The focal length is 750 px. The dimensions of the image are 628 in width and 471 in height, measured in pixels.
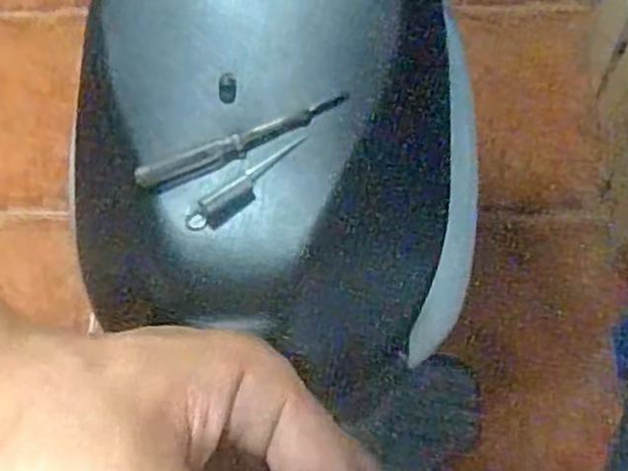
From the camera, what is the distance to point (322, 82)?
0.583 metres

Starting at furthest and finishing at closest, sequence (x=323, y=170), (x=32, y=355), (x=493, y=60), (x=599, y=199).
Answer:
(x=493, y=60) → (x=599, y=199) → (x=323, y=170) → (x=32, y=355)

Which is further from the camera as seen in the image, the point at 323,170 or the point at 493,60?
the point at 493,60

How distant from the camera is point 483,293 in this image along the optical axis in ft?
4.277

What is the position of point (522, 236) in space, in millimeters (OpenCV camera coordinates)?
(371, 3, 1333)

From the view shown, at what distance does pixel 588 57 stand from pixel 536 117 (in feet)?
0.462

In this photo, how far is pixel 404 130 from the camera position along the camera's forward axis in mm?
566

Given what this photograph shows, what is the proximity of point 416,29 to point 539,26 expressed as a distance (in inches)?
40.91

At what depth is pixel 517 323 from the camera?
1.244 meters

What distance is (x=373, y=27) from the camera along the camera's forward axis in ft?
1.956

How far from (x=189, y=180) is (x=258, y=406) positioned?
14.31 inches

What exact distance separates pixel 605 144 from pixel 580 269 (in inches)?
9.08

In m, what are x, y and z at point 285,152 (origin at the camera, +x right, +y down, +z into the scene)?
(-0.022, -0.062, 0.561)

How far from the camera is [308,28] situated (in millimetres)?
600

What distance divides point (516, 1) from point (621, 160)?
1.627 feet

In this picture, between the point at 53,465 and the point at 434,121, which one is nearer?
the point at 53,465

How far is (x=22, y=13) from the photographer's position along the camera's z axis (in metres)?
1.564

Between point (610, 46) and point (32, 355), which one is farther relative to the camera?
point (610, 46)

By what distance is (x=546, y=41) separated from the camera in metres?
1.472

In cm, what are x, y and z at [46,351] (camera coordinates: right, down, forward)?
(-7.4, 3.2, 20.9)

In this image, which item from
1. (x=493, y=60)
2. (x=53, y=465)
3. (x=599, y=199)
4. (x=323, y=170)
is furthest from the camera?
(x=493, y=60)

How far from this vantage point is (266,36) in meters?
0.600

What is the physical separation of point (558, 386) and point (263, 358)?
1.052 meters
